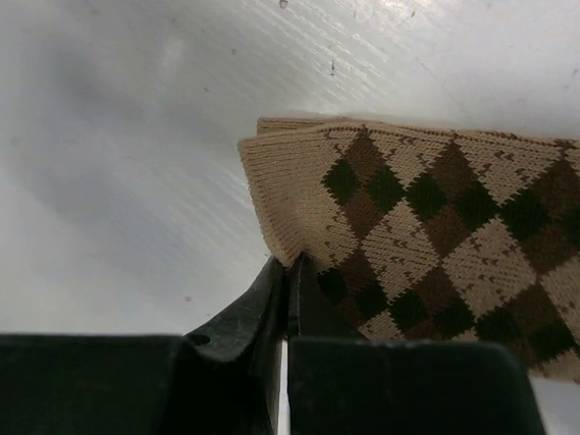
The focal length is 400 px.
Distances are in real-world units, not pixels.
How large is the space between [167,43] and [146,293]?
112mm

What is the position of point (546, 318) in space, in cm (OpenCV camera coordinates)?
(7.7, 3.0, 11.6)

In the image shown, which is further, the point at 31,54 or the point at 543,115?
the point at 31,54

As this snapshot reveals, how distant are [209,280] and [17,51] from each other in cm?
12.4

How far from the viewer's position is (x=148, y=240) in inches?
7.03

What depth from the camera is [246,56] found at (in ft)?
0.440

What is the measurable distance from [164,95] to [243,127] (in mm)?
34

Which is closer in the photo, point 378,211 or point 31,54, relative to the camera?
point 378,211

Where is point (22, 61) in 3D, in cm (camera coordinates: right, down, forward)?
(-11.2, -6.5, 17.0)

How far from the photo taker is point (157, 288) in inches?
7.36

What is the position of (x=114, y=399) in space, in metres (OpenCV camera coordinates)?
(-0.013, 0.014, 0.031)

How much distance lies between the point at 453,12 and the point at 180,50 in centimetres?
9.0

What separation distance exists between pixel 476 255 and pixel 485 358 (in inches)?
3.78

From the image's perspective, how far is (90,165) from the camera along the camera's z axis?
176 mm

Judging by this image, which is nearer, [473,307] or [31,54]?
[473,307]

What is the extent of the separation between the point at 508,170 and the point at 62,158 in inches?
6.98

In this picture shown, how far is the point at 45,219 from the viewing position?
19.9 centimetres

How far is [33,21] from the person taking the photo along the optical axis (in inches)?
6.35

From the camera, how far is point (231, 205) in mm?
156

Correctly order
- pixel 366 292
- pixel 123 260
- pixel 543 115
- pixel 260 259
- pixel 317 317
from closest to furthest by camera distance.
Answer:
pixel 317 317 → pixel 543 115 → pixel 366 292 → pixel 260 259 → pixel 123 260

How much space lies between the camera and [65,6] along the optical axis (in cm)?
15.3

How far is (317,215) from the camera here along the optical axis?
5.37 inches

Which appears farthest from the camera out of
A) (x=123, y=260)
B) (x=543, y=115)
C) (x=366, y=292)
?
(x=123, y=260)
